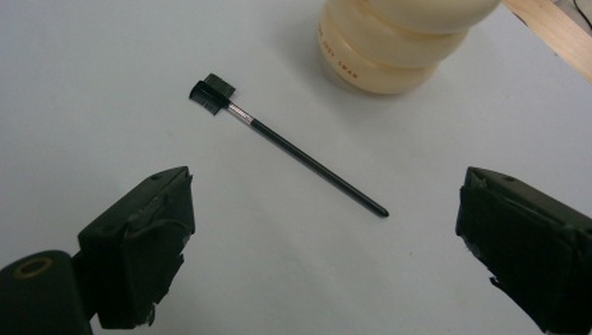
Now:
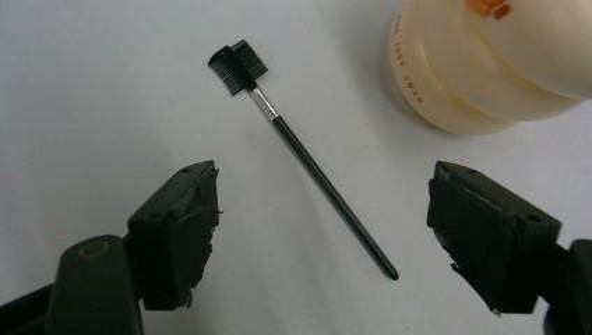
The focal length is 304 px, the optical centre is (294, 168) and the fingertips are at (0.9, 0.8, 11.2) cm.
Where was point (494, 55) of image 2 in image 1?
[387, 22]
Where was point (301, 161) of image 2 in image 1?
[282, 148]
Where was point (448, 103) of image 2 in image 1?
[378, 72]
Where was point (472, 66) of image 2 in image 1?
[378, 36]
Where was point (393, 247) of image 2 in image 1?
[377, 193]
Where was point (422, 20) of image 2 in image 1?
[334, 19]
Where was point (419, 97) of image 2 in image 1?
[353, 73]
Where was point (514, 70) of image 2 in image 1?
[408, 29]
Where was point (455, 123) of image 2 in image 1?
[390, 85]
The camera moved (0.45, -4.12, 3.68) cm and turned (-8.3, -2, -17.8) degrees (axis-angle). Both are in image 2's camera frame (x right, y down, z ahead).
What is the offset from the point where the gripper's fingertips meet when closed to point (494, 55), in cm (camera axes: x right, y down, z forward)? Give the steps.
Same point in image 1: (387, 22)
Lens distortion: small
Without the rotation = (387, 22) rotated by (8.3, 2, 17.8) degrees = (458, 3)
Disparity in y = 3 − 55 = -52 px
Pixels from centre = 3 − 168 = -165 px
Depth = (focal length × move down − pixels from centre × move ahead) / disparity = (304 × (-4.12) − (-165) × 3.68) / (-52) = (-1252.48 − (-607.2)) / (-52) = -645.28 / (-52) = 12.4 cm
Right of the camera ≈ 8.3 cm
Down from the camera ≈ -4.7 cm
Offset = (right, down, depth) − fingertips = (8.3, -4.7, 12.4) − (0.9, 0.8, 11.2) = (7.4, -5.5, 1.2) cm
Would closing now pinch that exact spot? no
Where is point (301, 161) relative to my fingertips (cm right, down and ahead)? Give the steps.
Same point in image 1: (282, 148)
Lens distortion: small
Without the rotation = (282, 148) rotated by (8.3, 2, 17.8) degrees = (306, 103)
Disparity in y = 103 − 161 = -58 px
Pixels from centre = 103 − 168 = -65 px
Depth = (focal length × move down − pixels from centre × move ahead) / disparity = (304 × (-4.12) − (-65) × 3.68) / (-58) = (-1252.48 − (-239.2)) / (-58) = -1013.28 / (-58) = 17.5 cm
Right of the camera = (x − centre x) × depth / focal length = (301 − 294) × 17.5 / 304 = 0.4 cm
Down from the camera = (y − centre y) × depth / focal length = (161 − 168) × 17.5 / 304 = -0.4 cm
Offset = (right, down, depth) − fingertips = (0.4, -0.4, 17.5) − (0.9, 0.8, 11.2) = (-0.5, -1.2, 6.3) cm
Would closing now pinch that exact spot? no
